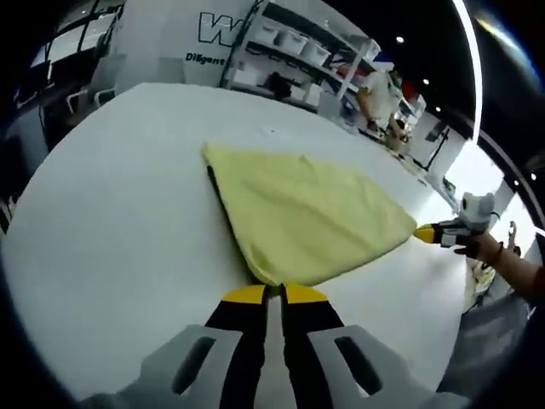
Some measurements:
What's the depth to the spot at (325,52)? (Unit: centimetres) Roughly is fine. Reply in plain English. The spot at (325,52) sits 158 cm from the camera.
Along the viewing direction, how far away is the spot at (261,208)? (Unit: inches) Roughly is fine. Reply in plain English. The camera is separated from the spot at (261,208) by 7 in.
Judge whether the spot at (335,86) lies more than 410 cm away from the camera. no
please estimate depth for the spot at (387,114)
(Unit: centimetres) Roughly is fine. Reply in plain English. The camera is separated from the spot at (387,114) by 127 cm.
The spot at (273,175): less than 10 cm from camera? no
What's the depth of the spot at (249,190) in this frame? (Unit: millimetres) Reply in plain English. From where the picture was taken, the spot at (249,190) is about 199 mm away.
